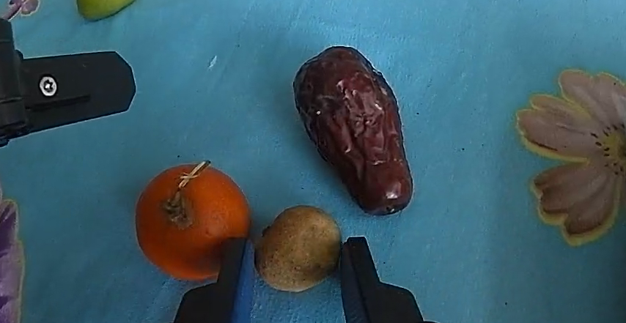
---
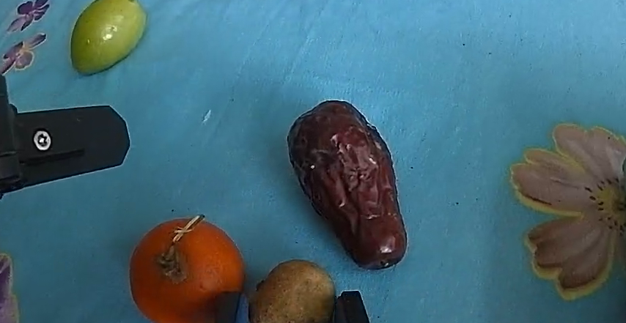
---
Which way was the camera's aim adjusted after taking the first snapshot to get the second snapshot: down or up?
Up.

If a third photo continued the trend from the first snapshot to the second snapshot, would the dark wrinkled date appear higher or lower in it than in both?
Lower.

